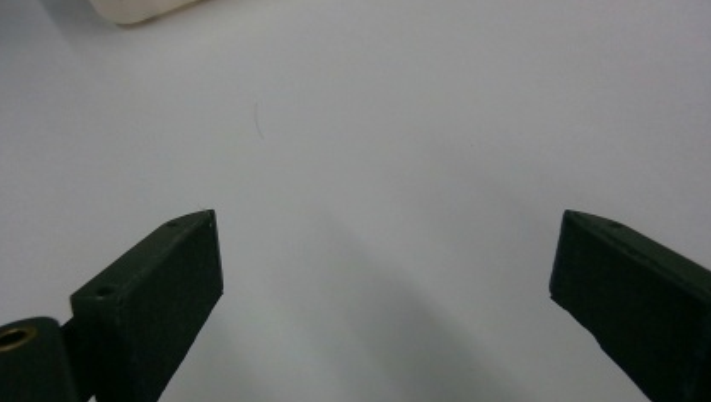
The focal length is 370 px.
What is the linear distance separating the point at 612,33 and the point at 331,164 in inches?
8.62

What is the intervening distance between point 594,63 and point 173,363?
0.273 metres

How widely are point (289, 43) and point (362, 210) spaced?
0.477ft

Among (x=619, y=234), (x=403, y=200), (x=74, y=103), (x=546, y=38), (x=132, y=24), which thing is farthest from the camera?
(x=132, y=24)

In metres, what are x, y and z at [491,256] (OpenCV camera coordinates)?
(0.059, 0.024, 0.159)

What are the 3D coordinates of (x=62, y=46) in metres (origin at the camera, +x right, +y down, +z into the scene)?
(-0.205, -0.108, 0.256)

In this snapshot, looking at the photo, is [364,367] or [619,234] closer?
[619,234]

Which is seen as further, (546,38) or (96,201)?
(546,38)

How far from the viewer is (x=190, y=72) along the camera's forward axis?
0.238 m

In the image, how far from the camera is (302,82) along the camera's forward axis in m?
0.229

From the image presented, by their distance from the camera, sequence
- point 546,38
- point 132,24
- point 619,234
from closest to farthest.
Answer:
point 619,234, point 546,38, point 132,24

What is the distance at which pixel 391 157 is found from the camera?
193mm

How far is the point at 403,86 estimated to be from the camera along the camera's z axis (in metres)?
0.224

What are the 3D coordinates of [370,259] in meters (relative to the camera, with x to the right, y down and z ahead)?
(0.007, 0.025, 0.160)

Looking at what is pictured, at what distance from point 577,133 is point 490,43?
8.9cm

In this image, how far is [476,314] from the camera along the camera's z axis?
0.477 ft

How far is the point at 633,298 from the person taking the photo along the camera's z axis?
7.2 centimetres

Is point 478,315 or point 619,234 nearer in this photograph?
point 619,234

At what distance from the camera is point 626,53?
238 mm

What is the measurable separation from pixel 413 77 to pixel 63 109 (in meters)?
0.212

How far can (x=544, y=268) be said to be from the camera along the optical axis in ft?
0.511

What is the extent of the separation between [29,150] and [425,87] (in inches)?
8.87

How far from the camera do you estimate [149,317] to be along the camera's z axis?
6.5 centimetres
